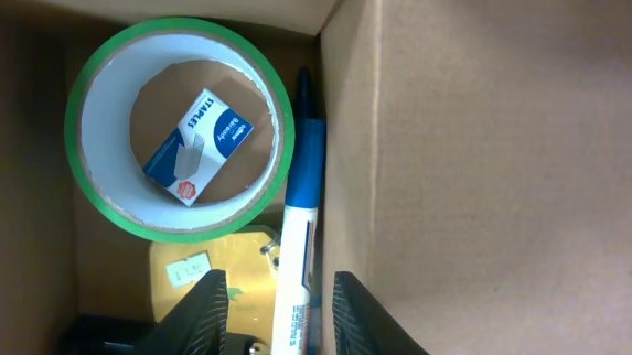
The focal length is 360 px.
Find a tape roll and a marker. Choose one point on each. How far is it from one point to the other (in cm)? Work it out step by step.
Tape roll: at (163, 42), depth ≈ 14.5 cm
Marker: at (302, 196), depth ≈ 15.4 cm
Offset in the image plane ≈ 8.5 cm
Depth offset = 15.4 - 14.5 = 0.9 cm
Total distance = √(offset in the image plane² + depth offset²) = √(8.5² + 0.9²) = 8.5 cm
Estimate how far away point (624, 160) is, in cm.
10.4
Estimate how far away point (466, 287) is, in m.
0.102
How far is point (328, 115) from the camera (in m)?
0.150
